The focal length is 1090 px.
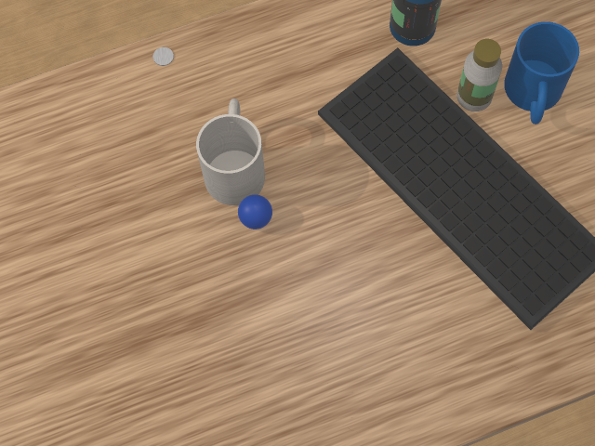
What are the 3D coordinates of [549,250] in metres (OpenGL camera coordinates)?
(0.286, -0.031, -1.232)

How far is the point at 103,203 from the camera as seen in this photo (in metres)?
1.279

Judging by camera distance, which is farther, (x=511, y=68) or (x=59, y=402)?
(x=511, y=68)

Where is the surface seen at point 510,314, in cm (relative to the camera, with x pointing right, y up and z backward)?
(24.0, -10.3, -122.3)

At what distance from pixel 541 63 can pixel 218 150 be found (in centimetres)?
40.9

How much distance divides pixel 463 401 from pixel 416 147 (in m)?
0.301

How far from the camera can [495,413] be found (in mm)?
1184

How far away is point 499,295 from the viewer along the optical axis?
4.001ft

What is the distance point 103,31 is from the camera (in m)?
2.346

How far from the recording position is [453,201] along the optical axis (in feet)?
4.117

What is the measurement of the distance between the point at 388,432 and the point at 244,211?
0.293 m

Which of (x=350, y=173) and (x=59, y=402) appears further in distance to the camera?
(x=350, y=173)

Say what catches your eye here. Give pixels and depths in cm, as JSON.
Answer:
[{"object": "mug", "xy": [542, 57], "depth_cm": 132.3}, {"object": "bottle", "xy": [480, 76], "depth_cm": 123.9}, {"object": "keyboard", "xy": [465, 188], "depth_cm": 126.1}]

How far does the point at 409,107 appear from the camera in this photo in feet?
4.272

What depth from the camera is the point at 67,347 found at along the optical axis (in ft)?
3.995

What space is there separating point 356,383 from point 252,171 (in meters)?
0.260

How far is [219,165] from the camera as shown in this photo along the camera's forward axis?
128.9 cm
